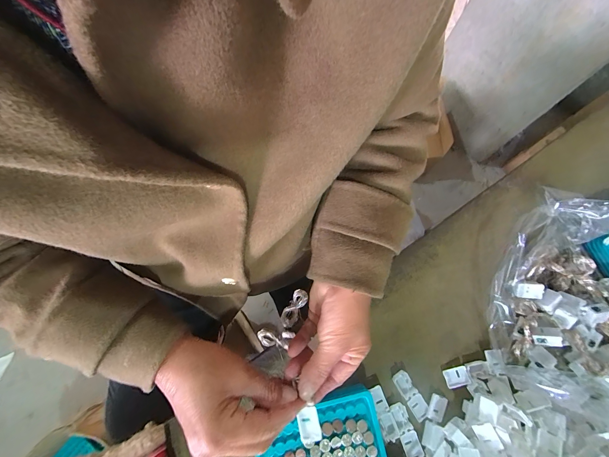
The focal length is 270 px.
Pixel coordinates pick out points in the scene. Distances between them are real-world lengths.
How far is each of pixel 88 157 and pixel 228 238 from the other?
0.399 feet

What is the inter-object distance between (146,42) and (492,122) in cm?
126.2

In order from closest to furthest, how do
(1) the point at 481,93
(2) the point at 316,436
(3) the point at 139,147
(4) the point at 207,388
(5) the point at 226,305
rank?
(3) the point at 139,147, (4) the point at 207,388, (2) the point at 316,436, (5) the point at 226,305, (1) the point at 481,93

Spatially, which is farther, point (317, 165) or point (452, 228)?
point (452, 228)

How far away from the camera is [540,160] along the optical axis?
1.350 feet

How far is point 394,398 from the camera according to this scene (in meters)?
0.310

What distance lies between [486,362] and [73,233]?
16.62 inches

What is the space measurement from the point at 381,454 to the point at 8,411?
1288mm

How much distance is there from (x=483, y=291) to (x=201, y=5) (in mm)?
403

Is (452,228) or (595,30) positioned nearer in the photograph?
(452,228)

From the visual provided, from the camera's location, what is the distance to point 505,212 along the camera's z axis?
1.261 ft

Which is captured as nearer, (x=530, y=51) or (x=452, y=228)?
(x=452, y=228)

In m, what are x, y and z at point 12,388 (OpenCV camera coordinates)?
(-0.995, 0.543, 0.905)

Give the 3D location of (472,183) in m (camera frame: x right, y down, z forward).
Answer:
(0.748, -0.200, 1.181)

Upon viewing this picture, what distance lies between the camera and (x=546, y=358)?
30.6cm

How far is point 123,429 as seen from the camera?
0.342 meters

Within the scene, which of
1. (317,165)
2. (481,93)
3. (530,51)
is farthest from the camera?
(481,93)

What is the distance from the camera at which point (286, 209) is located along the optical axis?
0.658 ft

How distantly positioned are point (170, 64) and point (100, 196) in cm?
9.3

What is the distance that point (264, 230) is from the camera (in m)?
0.211

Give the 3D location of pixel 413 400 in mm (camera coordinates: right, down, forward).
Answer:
(125, 198, 306)

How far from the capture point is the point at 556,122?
1249 mm

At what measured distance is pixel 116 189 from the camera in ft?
0.531
